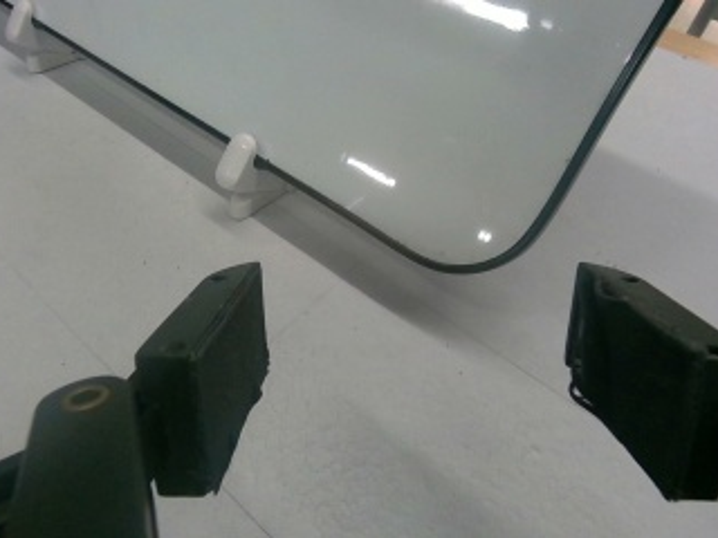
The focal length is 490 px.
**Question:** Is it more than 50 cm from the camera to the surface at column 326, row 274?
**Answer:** no

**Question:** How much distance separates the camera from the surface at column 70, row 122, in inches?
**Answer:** 9.8 in

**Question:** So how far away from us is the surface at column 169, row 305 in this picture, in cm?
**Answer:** 18.3 cm

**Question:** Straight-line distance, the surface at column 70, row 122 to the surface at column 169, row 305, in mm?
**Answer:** 134 mm

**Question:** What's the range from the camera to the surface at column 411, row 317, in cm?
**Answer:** 18.6 cm

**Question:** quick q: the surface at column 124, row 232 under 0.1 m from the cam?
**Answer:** no

